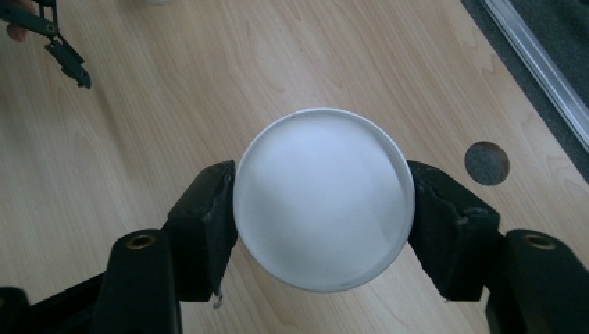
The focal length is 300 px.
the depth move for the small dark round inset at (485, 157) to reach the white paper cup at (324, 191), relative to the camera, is closer
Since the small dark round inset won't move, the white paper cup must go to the right in the image to meet it.
